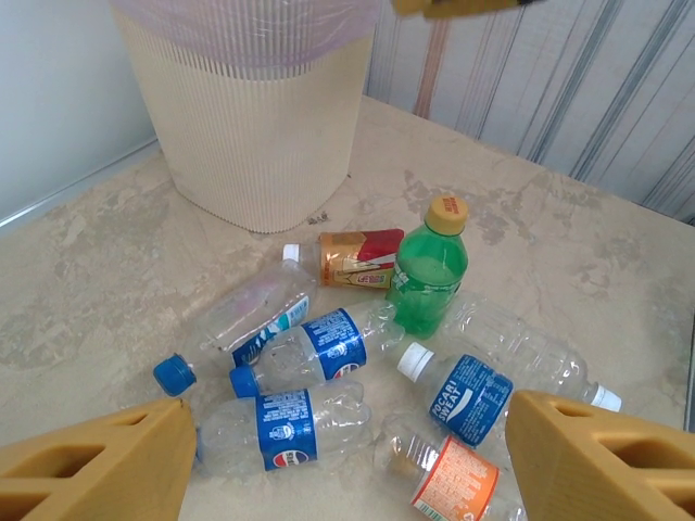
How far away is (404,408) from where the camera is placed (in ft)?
1.233

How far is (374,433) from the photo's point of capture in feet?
1.193

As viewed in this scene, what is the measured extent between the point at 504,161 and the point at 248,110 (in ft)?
1.449

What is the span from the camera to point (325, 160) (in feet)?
1.598

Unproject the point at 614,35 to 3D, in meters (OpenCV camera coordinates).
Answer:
(0.369, -0.303, 0.571)

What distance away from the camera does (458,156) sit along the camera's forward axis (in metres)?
0.659

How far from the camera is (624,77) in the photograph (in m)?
0.592

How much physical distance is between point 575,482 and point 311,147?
0.408 m

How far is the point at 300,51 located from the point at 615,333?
0.431 meters

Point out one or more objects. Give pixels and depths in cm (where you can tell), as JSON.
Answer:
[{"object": "green bottle", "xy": [427, 284], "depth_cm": 36.1}, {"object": "clear blue-labelled bottle", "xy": [288, 426]}, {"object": "bench", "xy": [77, 293], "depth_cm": 43.7}]

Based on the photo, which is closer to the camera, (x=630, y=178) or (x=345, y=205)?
(x=345, y=205)

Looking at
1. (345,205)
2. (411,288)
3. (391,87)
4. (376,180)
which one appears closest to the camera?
(411,288)

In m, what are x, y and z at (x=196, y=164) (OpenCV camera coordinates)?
(-0.162, -0.103, 0.465)

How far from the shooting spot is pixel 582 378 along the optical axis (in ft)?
1.185

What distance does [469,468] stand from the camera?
29.6 cm

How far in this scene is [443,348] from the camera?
1.404 feet

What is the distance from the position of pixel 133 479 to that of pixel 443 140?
688 mm

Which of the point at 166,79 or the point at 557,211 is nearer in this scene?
the point at 166,79
